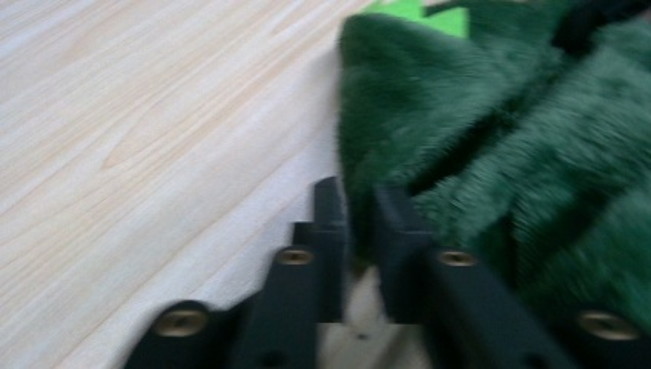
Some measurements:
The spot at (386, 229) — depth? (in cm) I'd estimate 7.9cm.
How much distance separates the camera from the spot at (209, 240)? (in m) Estimated at 0.119m.
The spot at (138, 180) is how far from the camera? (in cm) The camera is 13.1cm from the spot at (138, 180).
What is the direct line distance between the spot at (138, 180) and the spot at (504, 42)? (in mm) Best guess: 146mm.
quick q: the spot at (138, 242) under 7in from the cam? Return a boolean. true
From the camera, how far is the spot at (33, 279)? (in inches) Roughly 4.5in from the viewpoint.
